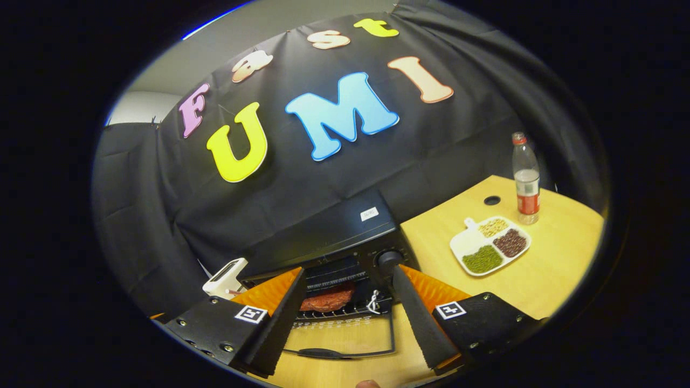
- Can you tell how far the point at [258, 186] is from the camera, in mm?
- 617 millimeters.
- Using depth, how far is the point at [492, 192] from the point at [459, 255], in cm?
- 31.2 centimeters.
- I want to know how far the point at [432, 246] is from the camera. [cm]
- 38.1 centimeters.
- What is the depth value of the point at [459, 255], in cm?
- 28.4 centimeters.
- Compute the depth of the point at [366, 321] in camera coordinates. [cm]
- 22.6 centimeters.
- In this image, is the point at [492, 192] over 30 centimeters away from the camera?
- Yes.
